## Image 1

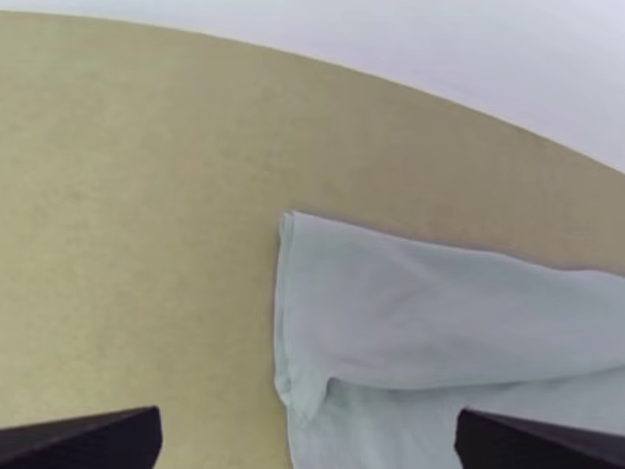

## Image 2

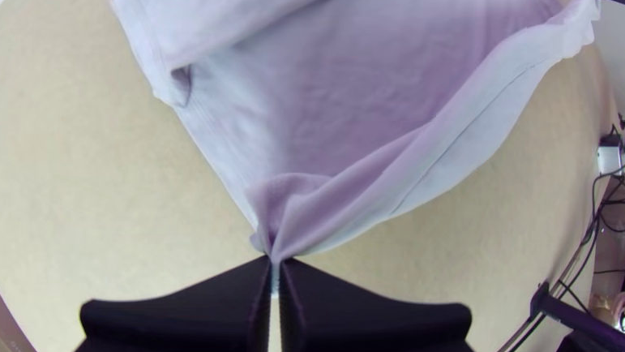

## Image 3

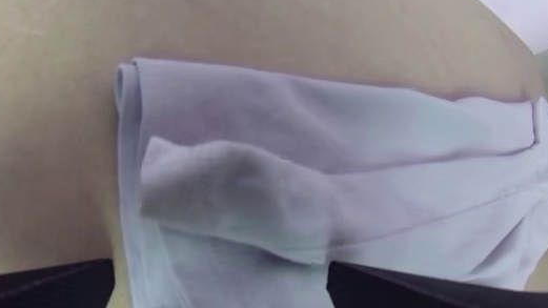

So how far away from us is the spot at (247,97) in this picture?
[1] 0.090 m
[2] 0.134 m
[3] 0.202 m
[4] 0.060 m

2

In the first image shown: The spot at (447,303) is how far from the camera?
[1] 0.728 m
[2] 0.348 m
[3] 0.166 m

2

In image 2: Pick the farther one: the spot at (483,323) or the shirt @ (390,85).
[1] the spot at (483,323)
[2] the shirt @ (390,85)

1

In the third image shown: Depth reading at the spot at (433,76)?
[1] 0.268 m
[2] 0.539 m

1

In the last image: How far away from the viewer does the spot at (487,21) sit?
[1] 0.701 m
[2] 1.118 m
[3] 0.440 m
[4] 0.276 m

3

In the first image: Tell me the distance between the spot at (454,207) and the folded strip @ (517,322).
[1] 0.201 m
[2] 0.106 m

2

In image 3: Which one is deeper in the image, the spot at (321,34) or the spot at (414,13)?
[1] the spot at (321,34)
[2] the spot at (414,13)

2

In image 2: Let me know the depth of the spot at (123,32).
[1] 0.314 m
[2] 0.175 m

2

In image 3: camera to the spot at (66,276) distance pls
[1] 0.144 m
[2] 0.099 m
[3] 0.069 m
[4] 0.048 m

3

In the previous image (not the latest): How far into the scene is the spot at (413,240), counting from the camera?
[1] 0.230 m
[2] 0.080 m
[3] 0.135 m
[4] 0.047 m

1

